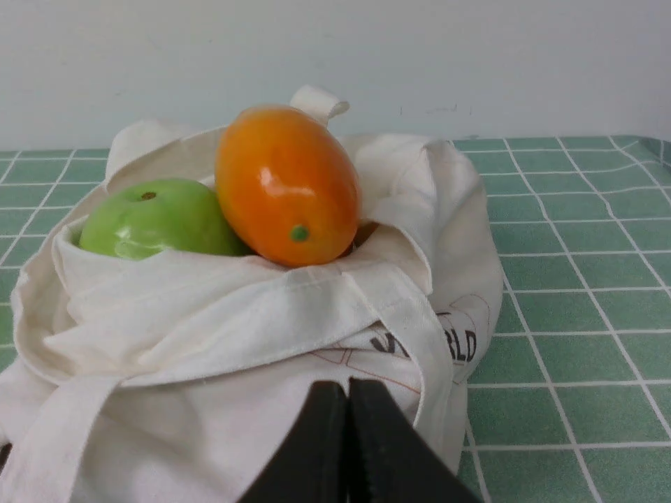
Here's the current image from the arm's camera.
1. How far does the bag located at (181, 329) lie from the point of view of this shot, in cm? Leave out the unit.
24.2
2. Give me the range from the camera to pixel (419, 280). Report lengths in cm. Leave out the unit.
26.5
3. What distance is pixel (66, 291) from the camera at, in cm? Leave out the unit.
28.2
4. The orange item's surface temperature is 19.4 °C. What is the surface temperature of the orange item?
19.4 °C
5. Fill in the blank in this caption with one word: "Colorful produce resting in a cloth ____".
Bag
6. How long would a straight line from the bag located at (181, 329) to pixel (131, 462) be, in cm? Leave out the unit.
5.1
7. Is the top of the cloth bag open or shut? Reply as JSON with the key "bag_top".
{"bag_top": "open"}
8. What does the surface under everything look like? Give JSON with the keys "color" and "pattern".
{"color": "green", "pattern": "grid of white lines"}
